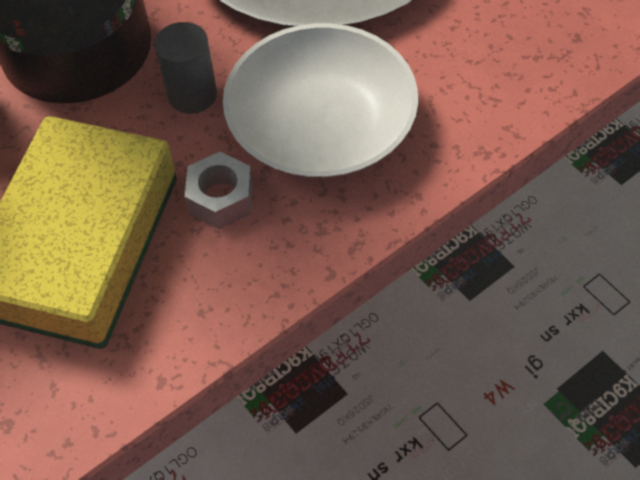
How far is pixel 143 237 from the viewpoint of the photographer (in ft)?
1.61

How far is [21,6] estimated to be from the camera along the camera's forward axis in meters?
0.49

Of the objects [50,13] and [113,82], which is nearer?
[50,13]

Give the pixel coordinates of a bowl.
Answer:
[320,100]

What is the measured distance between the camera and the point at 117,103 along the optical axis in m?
0.55

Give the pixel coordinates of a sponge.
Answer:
[79,228]

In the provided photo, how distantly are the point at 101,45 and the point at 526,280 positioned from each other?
0.83 meters

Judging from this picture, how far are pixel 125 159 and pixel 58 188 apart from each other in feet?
0.12

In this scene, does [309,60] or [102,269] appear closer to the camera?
[102,269]

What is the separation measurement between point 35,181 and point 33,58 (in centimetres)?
7.7

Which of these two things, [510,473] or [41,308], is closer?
[41,308]

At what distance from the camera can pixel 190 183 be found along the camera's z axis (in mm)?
501

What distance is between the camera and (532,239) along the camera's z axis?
1.28 m

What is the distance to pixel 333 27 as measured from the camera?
1.788 ft

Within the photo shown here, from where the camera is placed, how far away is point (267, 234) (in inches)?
19.87

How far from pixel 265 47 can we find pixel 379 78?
0.07 meters

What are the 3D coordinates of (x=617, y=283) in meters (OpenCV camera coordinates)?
(0.373, 0.055, 1.241)

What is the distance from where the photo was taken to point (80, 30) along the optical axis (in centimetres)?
50.9

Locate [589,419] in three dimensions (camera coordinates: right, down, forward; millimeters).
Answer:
(313, 209, 1150)
